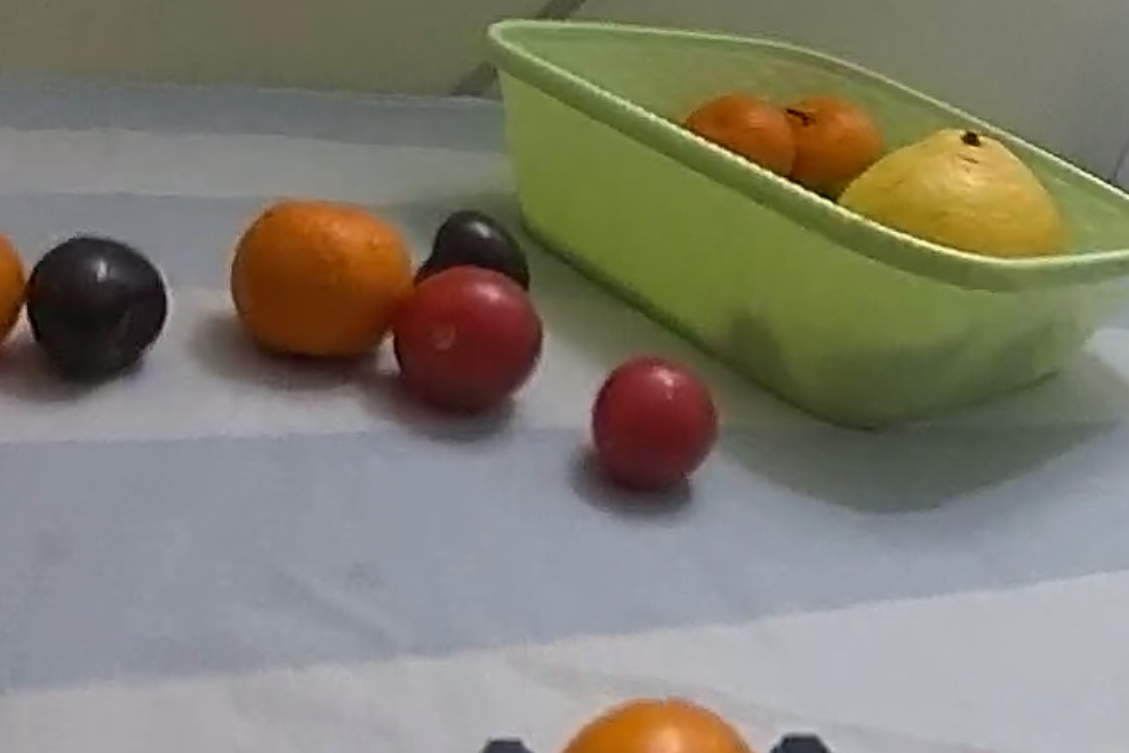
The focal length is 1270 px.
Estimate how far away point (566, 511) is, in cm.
23.7
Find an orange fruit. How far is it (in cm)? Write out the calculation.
Position in the image: (322, 271)
Endpoints: (311, 357), (330, 203)
Size in the image = sqrt((330 - 311)^2 + (357 - 203)^2) = 155 px
Physical size: about 3.1 cm
Distance from the camera = focal length * physical size / size in the image = 1270 * 3.1 / 155 = 25.4 cm
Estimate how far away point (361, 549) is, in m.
0.210
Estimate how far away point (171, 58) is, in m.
0.411
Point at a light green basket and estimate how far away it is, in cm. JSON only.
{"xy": [853, 317], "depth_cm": 27.9}
